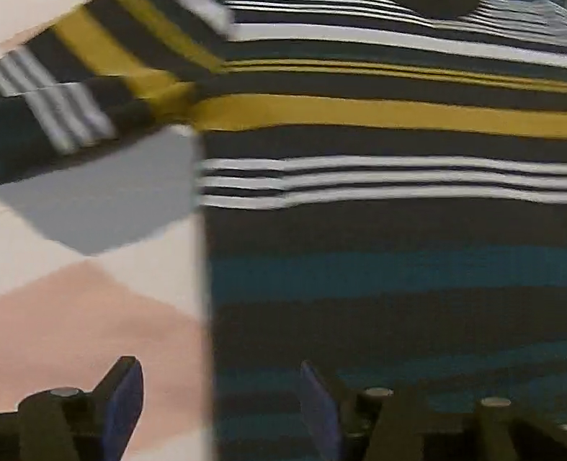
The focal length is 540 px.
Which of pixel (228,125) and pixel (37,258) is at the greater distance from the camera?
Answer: Pixel (228,125)
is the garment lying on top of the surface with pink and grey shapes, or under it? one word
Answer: On
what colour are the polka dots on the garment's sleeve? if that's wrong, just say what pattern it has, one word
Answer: Stripes
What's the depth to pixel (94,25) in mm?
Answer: About 416 mm
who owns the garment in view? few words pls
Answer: Can't tell from a photo
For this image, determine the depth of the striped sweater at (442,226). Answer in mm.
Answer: About 356 mm
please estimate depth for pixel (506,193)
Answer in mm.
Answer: About 381 mm
